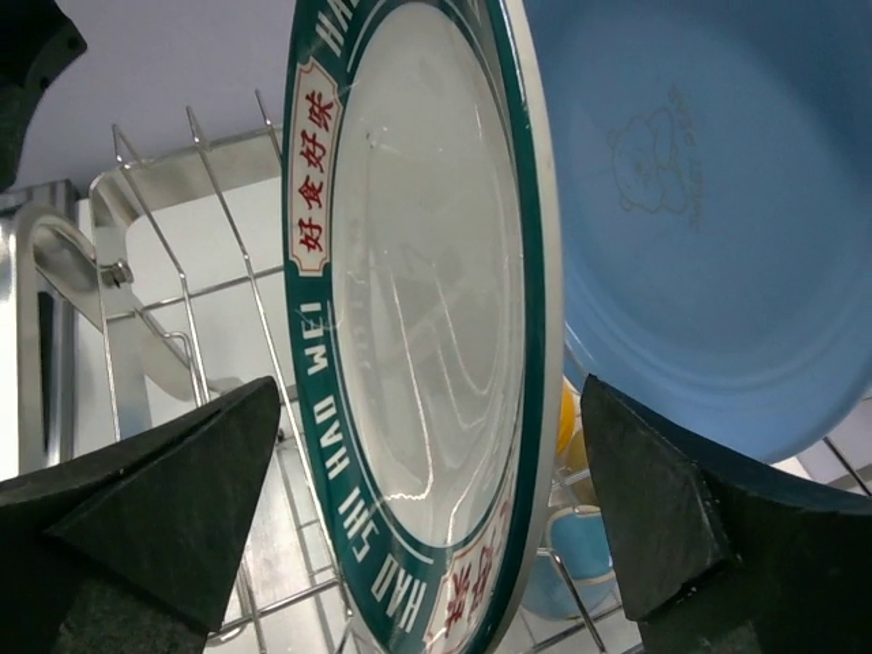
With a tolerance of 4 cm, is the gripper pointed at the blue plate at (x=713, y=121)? No.
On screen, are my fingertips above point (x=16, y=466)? Yes.
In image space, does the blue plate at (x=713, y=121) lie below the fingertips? No.
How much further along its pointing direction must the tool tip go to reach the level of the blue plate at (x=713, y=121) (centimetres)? 5.9
